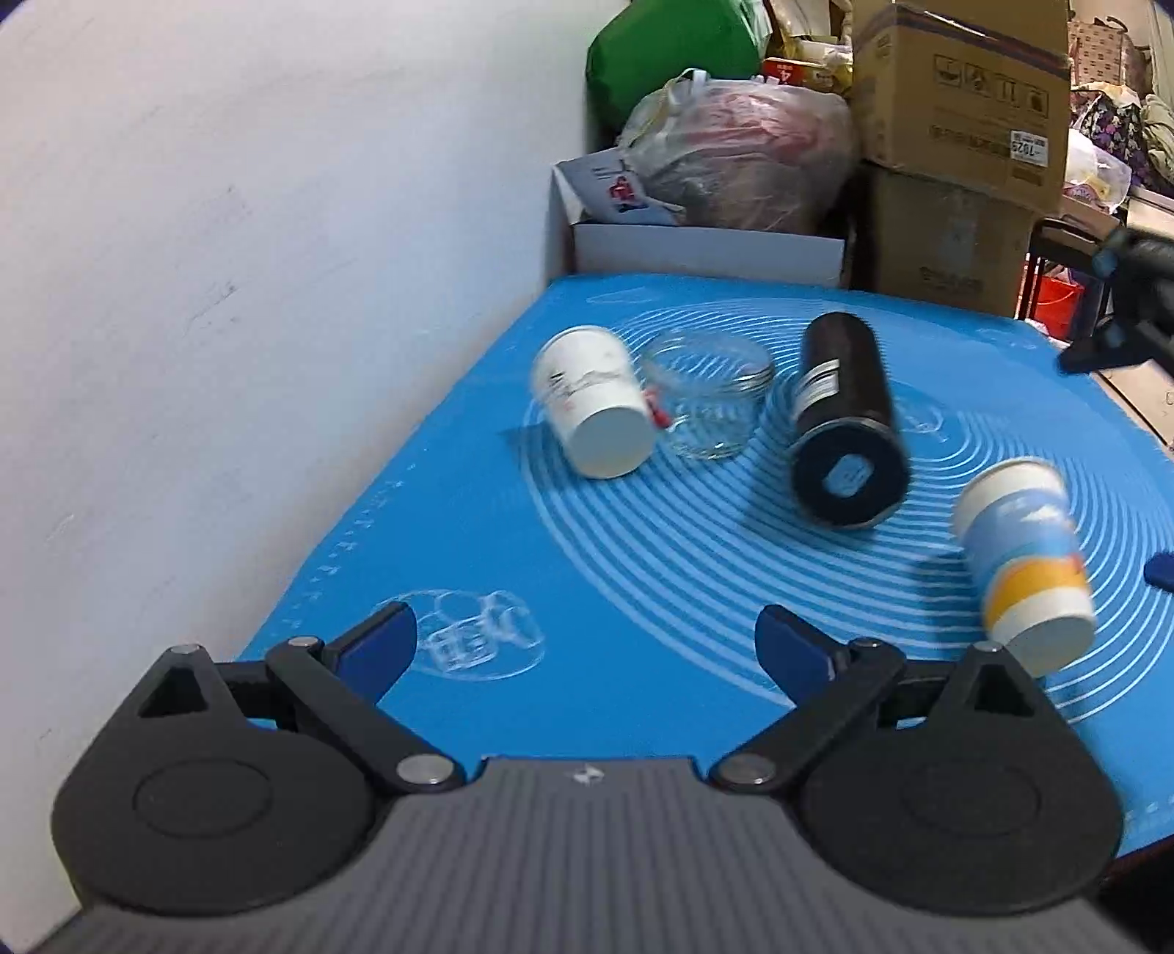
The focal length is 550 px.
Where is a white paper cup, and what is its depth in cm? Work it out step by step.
Location: (595, 401)
Edge pixels: (549, 423), (639, 382)
Span in pixels = √((639 − 549)² + (423 − 382)²) = 99 px
True span ≈ 5.9 cm
Depth = focal length × true span ÷ span in pixels = 550 × 5.9 ÷ 99 = 32.8 cm
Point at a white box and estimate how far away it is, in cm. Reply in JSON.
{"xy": [705, 243], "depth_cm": 67.2}
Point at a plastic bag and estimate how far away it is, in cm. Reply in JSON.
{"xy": [742, 147], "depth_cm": 65.0}
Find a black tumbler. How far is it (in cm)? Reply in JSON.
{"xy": [844, 423], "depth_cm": 25.0}
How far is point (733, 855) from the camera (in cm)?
4.5
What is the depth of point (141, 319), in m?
0.174
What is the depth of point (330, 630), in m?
0.238
